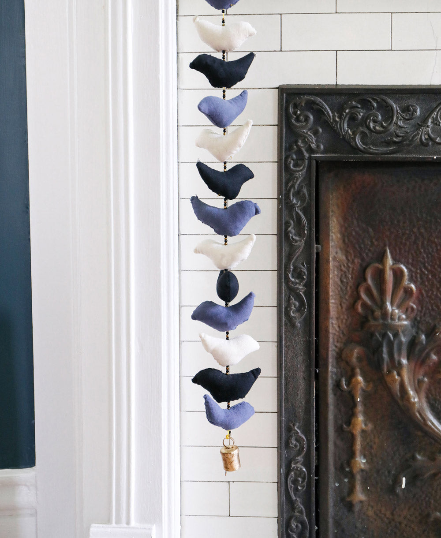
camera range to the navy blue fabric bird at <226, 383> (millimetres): 772
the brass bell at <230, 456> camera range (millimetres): 785
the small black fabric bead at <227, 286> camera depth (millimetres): 768
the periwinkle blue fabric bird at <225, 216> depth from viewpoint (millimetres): 759
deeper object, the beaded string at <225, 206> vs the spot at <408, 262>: spot at <408, 262>
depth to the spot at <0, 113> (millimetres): 821
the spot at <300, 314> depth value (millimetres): 893
